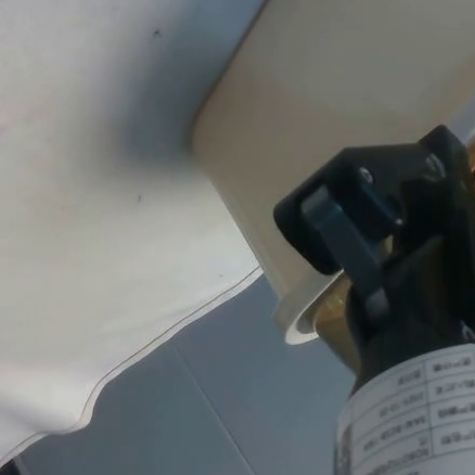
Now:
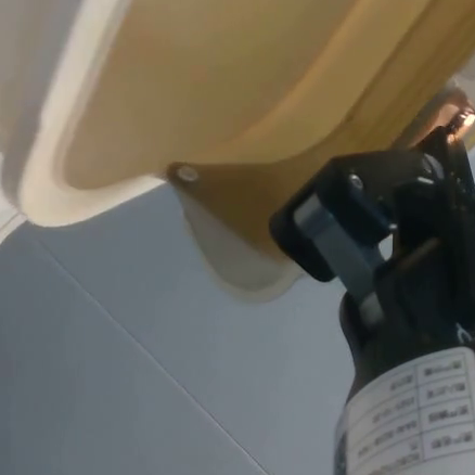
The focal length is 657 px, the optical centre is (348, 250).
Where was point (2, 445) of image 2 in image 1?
out of view
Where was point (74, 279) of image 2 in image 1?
[184, 361]
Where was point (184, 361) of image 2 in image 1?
[269, 462]
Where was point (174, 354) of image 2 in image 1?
[260, 452]
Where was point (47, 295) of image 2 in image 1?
[156, 372]
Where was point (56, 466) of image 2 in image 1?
out of view
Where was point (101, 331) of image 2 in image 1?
[198, 416]
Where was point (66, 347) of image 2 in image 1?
[162, 425]
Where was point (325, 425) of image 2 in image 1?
out of view
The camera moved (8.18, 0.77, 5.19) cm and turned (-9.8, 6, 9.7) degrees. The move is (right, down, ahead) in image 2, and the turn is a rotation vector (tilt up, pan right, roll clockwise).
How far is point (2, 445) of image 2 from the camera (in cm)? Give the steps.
Same point in image 1: out of view, so can't triangulate
Depth ≈ 136.3 cm
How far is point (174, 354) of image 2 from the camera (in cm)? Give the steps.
Same point in image 1: (260, 452)
Lens distortion: small
Corrected for the turn = (260, 452) rotated by (9.8, -6, -9.7) degrees = (219, 354)
Parallax in x = 219 − 174 = 45 px
Pixels from centre = 219 − 348 = -129 px
Depth = (focal length × move right − pixels from centre × move ahead) ÷ parallax = (657 × 8.18 − (-129) × 5.19) ÷ 45 = (5374.26 − (-669.51)) ÷ 45 = 6043.77 ÷ 45 = 134.3 cm
